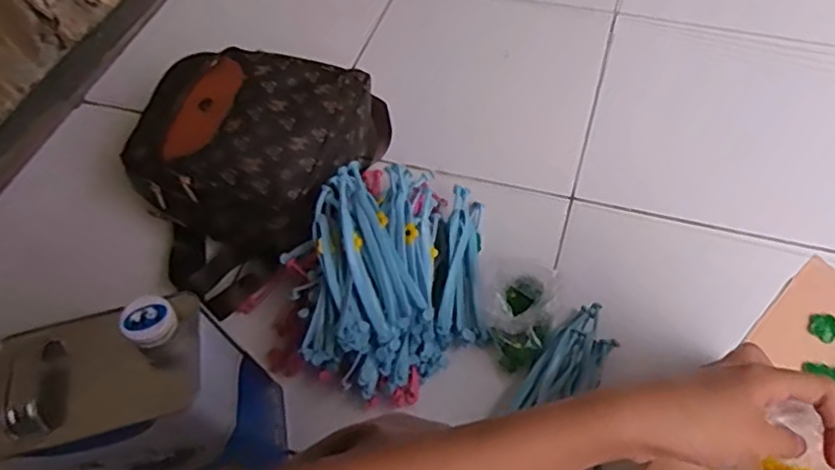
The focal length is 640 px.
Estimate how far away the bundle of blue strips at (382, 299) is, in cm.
74.5
